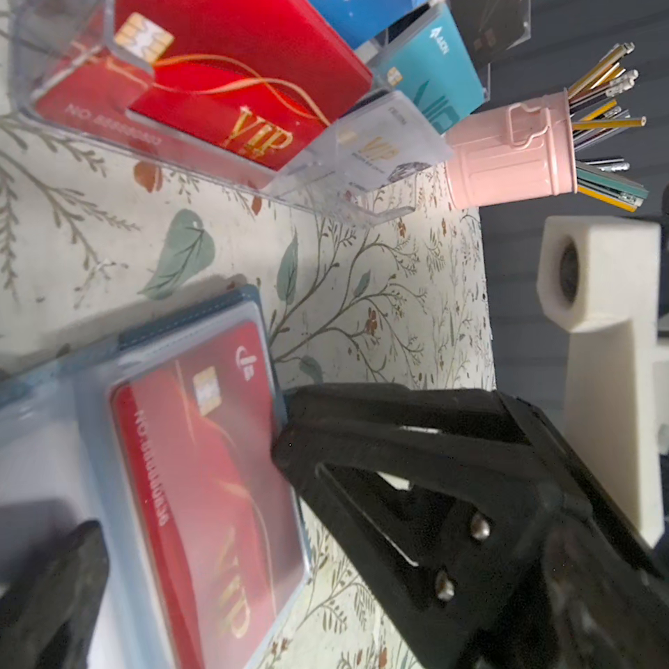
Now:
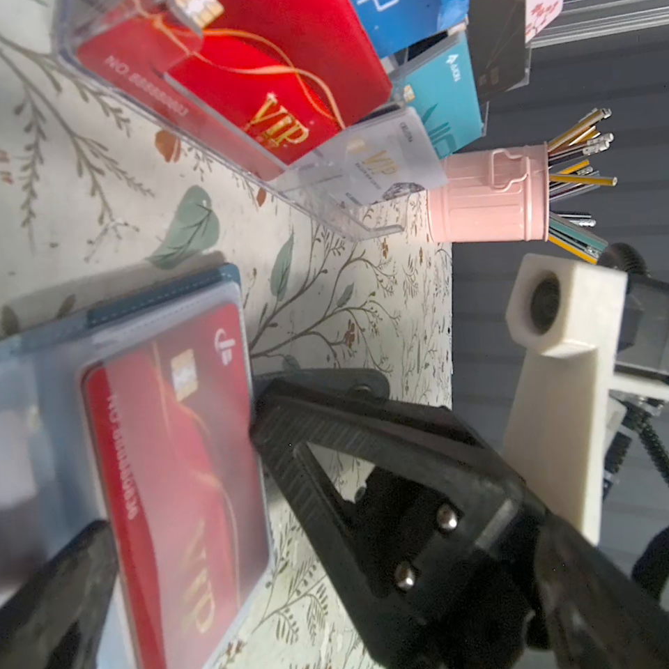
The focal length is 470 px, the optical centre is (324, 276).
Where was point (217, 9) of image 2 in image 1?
[167, 38]
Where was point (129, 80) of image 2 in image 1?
[95, 122]
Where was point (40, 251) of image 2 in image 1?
[26, 308]
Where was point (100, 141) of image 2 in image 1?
[75, 188]
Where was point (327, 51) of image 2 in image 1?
[293, 55]
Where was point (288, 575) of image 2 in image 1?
[329, 568]
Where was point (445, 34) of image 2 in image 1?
[426, 7]
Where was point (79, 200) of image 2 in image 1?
[61, 250]
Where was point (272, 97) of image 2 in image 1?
[245, 110]
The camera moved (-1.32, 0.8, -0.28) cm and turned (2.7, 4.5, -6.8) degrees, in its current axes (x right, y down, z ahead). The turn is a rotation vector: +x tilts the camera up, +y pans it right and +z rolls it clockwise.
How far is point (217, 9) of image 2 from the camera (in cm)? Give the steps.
In image 1: (167, 38)
Lens distortion: small, but non-square pixels can throw off triangulation
Estimated depth ≈ 10.7 cm
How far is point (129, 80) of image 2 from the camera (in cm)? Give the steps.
In image 1: (95, 122)
Lens distortion: small, but non-square pixels can throw off triangulation
Estimated depth ≈ 11.1 cm
